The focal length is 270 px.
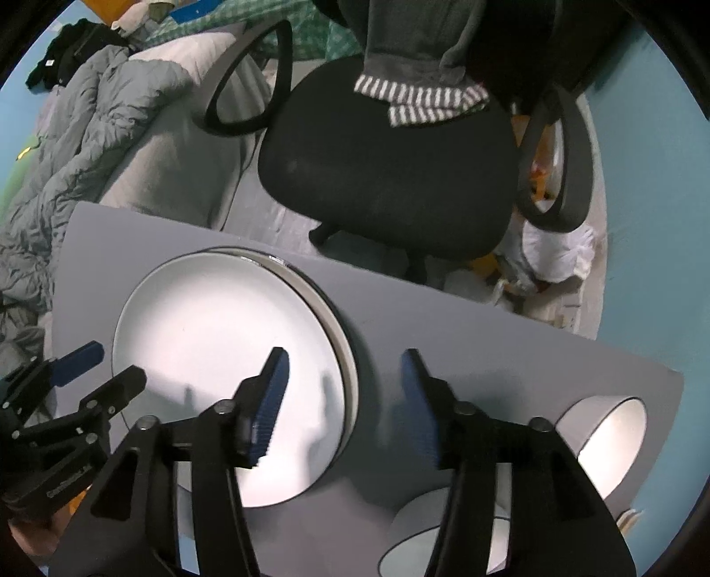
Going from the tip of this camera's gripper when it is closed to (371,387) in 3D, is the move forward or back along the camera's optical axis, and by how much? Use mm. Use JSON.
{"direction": "forward", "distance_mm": 55}

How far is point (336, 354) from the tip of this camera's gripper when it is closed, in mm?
14

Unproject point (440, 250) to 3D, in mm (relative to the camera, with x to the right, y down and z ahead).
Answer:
(156, -61, 422)

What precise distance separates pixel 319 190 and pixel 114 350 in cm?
37.7

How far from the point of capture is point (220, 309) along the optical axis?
0.174 metres

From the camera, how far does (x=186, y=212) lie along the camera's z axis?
75.2 centimetres

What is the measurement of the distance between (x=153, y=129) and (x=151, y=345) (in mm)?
704

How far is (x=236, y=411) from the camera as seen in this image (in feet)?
0.256

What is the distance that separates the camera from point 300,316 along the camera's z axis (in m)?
0.153

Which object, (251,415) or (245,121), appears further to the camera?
(245,121)

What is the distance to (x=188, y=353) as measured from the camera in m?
0.178

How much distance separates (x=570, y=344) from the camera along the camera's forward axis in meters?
0.166

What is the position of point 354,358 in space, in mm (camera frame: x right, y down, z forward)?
(6, 39, 147)

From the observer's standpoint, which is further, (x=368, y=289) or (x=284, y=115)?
(x=284, y=115)

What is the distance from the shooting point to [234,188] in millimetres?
940

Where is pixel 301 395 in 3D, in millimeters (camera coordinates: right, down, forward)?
(-27, 69, 164)

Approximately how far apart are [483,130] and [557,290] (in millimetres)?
474

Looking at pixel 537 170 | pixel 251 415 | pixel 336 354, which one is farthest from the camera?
pixel 537 170

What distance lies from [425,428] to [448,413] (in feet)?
0.033

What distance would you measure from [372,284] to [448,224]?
10.87 inches

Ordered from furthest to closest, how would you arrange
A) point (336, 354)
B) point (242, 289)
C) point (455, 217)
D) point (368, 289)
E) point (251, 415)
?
point (455, 217), point (368, 289), point (242, 289), point (336, 354), point (251, 415)

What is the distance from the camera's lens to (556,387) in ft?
0.543

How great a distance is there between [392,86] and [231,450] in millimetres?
551

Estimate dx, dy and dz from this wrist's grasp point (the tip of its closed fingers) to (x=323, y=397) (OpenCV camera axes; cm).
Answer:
(-1.3, 2.8, 2.3)

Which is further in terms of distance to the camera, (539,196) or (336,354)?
(539,196)

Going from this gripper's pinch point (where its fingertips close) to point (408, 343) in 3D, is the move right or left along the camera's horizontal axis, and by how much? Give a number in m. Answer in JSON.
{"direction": "right", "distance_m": 0.043}

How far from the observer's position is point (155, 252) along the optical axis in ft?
0.694
